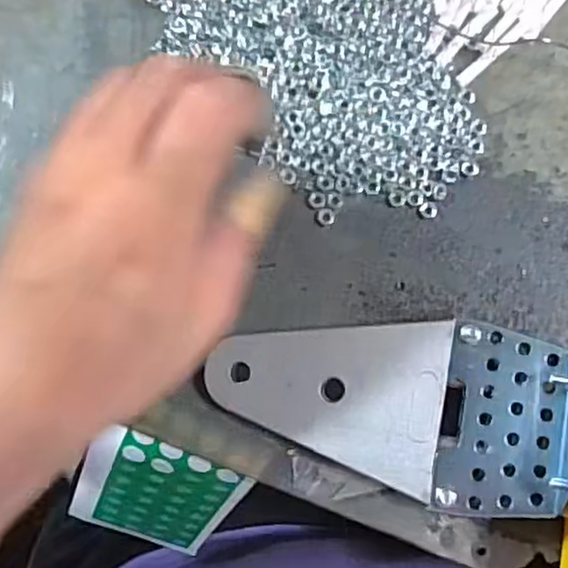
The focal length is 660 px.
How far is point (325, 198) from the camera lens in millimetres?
274

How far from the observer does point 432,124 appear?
0.272 m

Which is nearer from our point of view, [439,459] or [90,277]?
[90,277]

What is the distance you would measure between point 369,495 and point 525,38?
203mm

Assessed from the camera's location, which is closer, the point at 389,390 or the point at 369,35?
the point at 389,390

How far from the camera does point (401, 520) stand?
0.253 m

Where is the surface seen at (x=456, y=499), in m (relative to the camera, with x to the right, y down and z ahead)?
(0.062, 0.077, 0.231)

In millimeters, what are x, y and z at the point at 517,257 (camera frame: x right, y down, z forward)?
(98, -11, 267)

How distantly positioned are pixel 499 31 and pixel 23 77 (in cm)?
20.4

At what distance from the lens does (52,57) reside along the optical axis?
0.290 metres

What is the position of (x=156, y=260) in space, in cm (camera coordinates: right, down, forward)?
(-3.7, -0.7, 19.6)

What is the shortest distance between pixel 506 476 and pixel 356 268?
100 mm

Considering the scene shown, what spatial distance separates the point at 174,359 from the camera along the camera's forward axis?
0.224 meters

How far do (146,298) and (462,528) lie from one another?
0.504 ft

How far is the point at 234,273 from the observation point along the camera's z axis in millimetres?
234

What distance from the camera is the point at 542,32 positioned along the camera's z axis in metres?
0.277

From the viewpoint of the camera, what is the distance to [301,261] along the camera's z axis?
0.895 feet

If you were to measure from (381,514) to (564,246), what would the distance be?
0.133 meters

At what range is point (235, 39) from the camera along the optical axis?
0.281m

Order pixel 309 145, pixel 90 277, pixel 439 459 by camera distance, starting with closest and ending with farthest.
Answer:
pixel 90 277 < pixel 439 459 < pixel 309 145

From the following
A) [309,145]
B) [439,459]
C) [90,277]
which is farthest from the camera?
[309,145]

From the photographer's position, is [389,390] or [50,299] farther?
[389,390]

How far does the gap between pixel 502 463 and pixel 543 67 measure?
16.9cm
